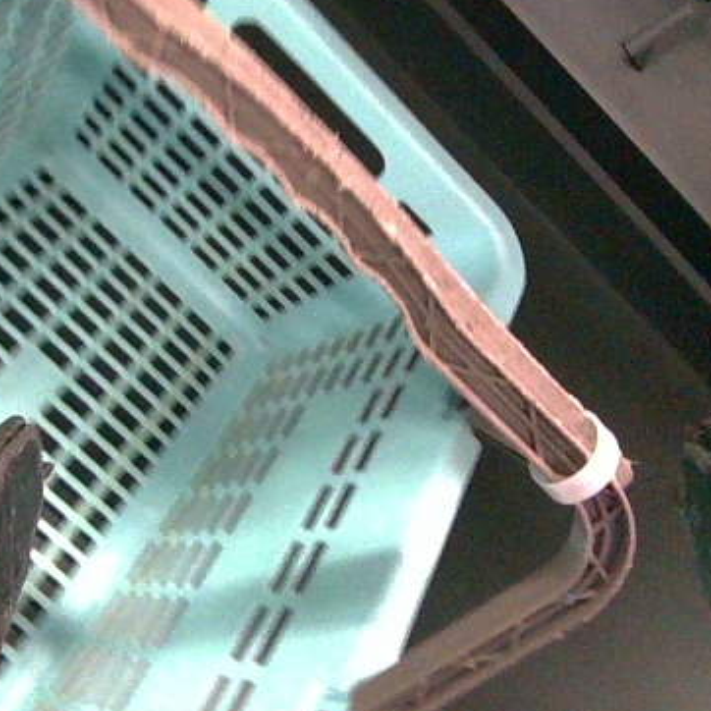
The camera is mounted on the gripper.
the basket at (52,291) approach depth from the fingertips - 32 centimetres.
left/right shift for the basket at (52,291) - Left 14 centimetres.
